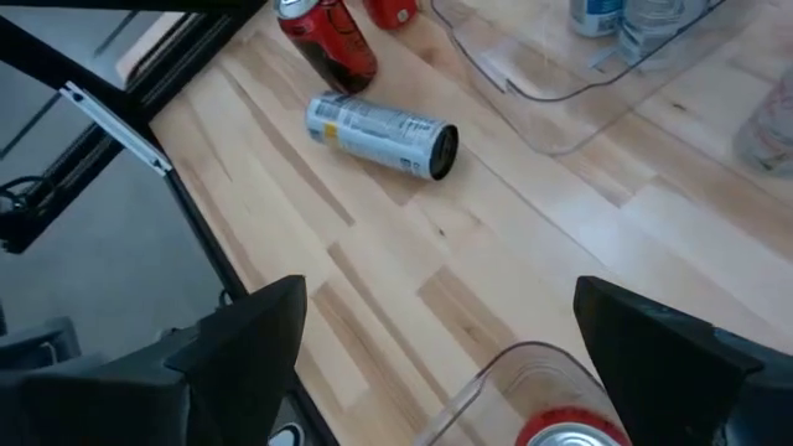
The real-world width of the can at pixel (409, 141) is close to 0.051 meters.
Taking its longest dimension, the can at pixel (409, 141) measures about 0.160 meters.
